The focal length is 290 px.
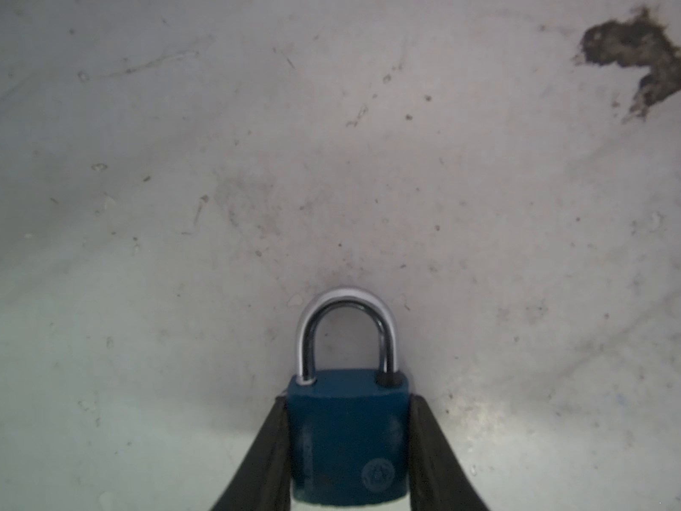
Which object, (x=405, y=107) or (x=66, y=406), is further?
(x=66, y=406)

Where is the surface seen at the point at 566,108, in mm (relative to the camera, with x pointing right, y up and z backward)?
(67, 40, -81)

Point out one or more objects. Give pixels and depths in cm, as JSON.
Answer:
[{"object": "blue padlock", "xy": [348, 437], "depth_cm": 7.9}, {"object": "dark stain", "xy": [640, 58], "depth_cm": 7.8}]

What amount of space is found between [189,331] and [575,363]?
0.129 meters

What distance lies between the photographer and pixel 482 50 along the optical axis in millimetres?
82

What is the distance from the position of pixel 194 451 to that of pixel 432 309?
9.8 centimetres

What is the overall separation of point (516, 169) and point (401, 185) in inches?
1.37

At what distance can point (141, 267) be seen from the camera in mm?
100

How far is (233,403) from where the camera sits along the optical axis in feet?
0.340

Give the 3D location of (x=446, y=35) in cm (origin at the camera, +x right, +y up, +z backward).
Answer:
(3.1, 6.0, -8.2)

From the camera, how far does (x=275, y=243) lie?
0.095 m

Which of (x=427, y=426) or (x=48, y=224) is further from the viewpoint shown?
(x=48, y=224)

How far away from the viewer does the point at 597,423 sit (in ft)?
0.303

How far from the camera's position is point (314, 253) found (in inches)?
3.70

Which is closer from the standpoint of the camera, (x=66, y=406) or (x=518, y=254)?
(x=518, y=254)

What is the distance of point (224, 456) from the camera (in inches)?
4.19

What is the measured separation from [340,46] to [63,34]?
87mm

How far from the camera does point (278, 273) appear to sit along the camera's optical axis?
0.315 feet
